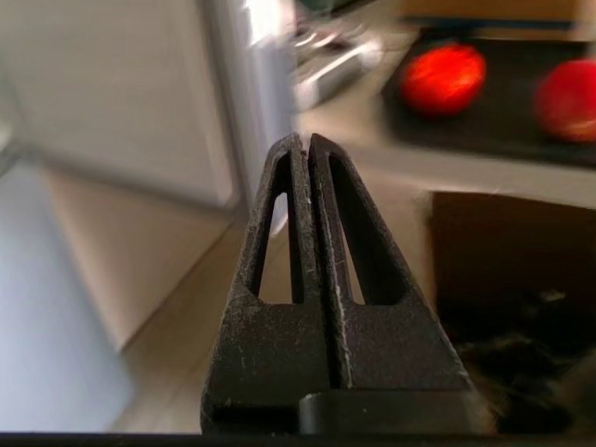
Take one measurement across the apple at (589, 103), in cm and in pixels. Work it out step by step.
Actual span ≈ 8.1 cm
Edges: (589, 59), (589, 142)
Apparent span = 142 − 59 = 83 px
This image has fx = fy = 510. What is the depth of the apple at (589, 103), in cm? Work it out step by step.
Distance = focal length × actual span / apparent span = 510 × 8.1 / 83 = 49.8 cm
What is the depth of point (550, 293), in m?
1.300
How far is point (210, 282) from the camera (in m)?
1.606
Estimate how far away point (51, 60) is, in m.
0.560
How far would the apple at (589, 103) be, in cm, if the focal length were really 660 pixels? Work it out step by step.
Distance = focal length × actual span / apparent span = 660 × 8.1 / 83 = 64.4 cm
